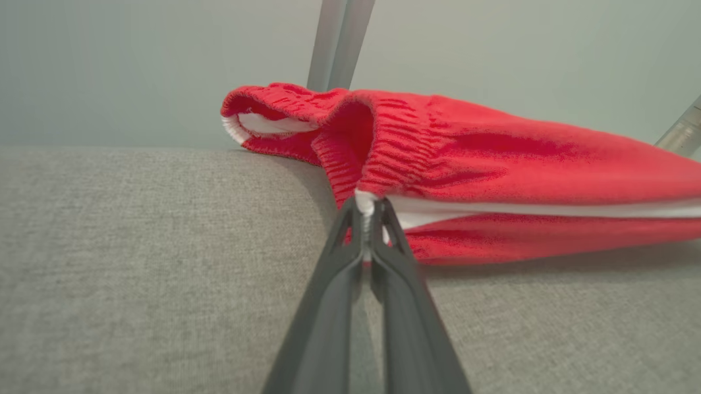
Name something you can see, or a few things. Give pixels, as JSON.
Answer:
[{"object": "red garment", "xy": [495, 159]}]

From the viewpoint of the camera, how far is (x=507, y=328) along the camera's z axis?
0.113m

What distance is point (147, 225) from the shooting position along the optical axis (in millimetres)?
108

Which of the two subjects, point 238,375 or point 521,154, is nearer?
point 238,375

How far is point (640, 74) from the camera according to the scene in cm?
62.3

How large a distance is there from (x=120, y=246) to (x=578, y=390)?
0.502 ft

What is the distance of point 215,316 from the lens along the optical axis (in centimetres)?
9.1

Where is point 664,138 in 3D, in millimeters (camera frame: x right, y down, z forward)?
(841, -156, 809)

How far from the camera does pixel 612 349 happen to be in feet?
0.387

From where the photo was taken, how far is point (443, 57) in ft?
1.619

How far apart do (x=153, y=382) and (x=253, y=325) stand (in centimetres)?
2.6

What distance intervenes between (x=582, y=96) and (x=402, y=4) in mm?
454

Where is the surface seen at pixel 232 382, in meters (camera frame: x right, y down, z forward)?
(-0.029, 0.046, 0.079)

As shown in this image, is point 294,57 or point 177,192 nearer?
point 177,192

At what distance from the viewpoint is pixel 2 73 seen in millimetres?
342

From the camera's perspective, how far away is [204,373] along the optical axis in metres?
0.079

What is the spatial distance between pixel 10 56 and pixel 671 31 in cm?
102.5

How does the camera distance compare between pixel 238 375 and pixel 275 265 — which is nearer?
pixel 238 375
